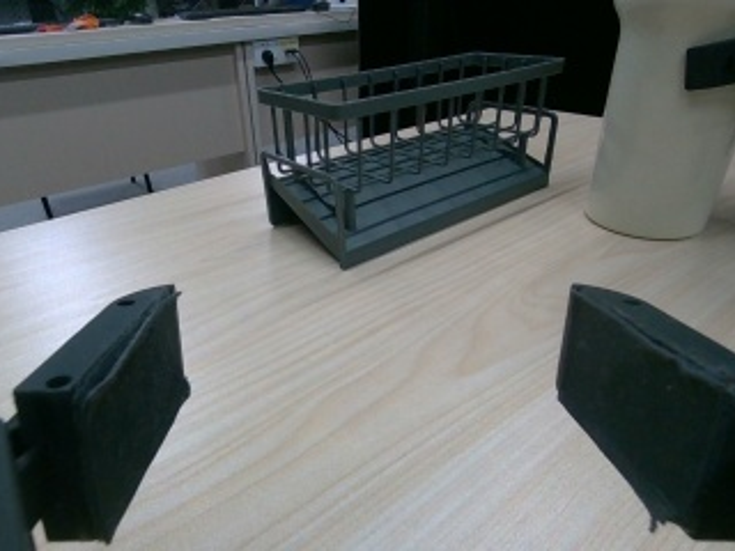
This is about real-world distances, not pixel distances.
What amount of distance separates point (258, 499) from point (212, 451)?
0.101 feet

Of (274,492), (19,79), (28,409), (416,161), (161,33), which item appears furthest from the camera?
(161,33)

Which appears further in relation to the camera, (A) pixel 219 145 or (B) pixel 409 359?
(A) pixel 219 145

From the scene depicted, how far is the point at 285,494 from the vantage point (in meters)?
0.179

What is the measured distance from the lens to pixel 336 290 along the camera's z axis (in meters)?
0.301

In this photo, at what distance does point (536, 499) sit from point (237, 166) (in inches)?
72.22

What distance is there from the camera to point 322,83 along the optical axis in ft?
1.196

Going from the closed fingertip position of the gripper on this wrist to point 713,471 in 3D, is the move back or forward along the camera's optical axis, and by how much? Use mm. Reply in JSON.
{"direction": "back", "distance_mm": 45}

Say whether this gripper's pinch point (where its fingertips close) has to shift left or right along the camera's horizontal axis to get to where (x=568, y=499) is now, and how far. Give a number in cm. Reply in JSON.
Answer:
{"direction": "right", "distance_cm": 6.8}

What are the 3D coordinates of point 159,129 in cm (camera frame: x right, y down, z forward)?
(-66.1, -46.4, 152.6)

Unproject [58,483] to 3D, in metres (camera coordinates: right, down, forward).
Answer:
(-0.041, 0.028, 0.062)

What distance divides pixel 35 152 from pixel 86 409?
160.7 centimetres

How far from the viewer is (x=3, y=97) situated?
4.030 ft

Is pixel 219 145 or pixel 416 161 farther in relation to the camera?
pixel 219 145

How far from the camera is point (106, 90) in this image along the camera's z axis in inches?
54.29

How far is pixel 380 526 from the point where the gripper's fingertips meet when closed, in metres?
0.097

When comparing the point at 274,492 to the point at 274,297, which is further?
the point at 274,297

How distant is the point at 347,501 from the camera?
0.177 meters

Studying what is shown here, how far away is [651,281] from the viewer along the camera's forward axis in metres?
0.307

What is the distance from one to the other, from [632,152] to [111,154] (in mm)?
1509

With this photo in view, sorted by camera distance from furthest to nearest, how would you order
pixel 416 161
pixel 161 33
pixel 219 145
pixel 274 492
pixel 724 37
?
pixel 219 145
pixel 161 33
pixel 416 161
pixel 724 37
pixel 274 492

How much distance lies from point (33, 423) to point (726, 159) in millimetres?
401

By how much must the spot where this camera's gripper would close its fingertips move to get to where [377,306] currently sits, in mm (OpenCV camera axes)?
(4, 11, 173)

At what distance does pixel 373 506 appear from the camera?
0.176m

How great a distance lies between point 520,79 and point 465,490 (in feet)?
0.985

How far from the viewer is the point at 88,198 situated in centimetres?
216.9

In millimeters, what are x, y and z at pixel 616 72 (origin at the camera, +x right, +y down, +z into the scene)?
(163, -134, 339)
